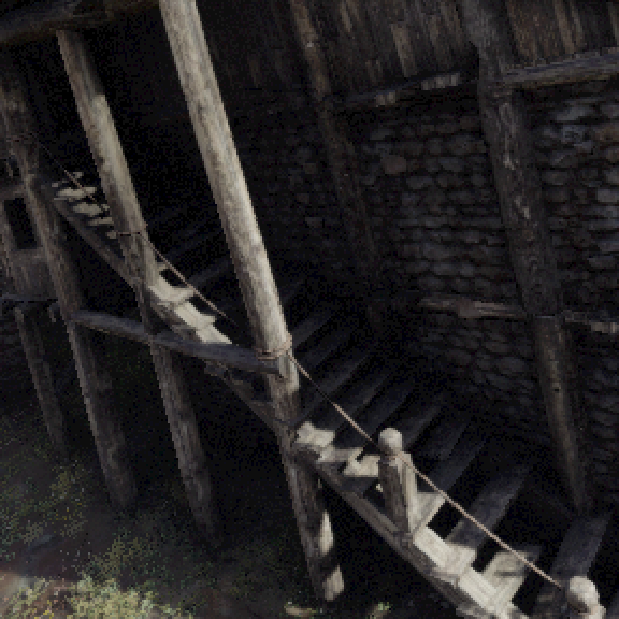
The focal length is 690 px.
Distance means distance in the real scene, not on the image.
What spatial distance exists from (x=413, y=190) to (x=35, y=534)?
981cm

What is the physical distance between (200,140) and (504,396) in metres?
5.26

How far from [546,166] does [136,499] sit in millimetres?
9600

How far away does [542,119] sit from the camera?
25.9 ft

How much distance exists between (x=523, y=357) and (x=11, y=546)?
393 inches

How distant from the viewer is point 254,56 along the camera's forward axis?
31.9ft

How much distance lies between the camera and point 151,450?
14840 mm

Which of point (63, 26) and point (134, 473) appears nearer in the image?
point (63, 26)

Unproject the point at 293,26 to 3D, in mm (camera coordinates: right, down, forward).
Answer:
(-197, -3894, 9005)

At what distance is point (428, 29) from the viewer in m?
8.10

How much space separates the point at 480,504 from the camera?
974 centimetres

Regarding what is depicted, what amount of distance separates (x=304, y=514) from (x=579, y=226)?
201 inches

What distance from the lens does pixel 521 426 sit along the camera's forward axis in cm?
1012

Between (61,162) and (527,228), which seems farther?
(61,162)

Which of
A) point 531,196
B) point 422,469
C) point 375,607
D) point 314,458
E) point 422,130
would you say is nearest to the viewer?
point 531,196

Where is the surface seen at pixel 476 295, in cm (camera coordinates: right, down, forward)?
(209, -28, 951)

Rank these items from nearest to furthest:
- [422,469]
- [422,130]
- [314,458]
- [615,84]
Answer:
1. [615,84]
2. [422,130]
3. [314,458]
4. [422,469]

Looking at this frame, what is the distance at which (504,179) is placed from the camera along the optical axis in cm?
832

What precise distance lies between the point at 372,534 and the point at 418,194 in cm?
531

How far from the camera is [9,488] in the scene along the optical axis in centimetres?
1467

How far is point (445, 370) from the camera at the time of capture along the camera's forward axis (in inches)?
411

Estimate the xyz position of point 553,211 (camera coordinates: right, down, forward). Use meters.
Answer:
(2.74, -1.20, 8.35)

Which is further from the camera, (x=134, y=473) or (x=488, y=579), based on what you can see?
(x=134, y=473)
